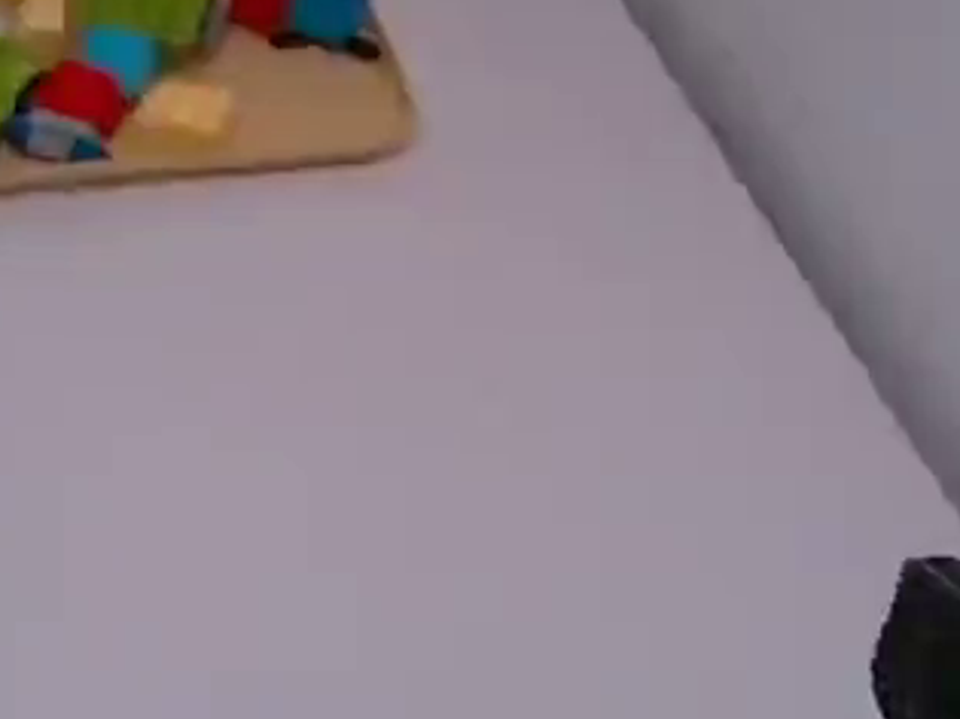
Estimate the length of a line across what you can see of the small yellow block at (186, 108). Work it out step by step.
Real size ≈ 4.4 cm
Edges: (143, 100), (230, 117)
Size in the image = √((230 - 143)² + (117 - 100)²) = 89 px
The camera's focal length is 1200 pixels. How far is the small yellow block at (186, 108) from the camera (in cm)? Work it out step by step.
Depth = focal length × real size / size in the image = 1200 × 4.4 / 89 = 59.3 cm
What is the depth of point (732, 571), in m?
0.43
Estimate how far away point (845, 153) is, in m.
0.55
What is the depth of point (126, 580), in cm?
41.6
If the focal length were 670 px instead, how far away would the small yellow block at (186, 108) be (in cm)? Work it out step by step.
Depth = focal length × real size / size in the image = 670 × 4.4 / 89 = 33.1 cm
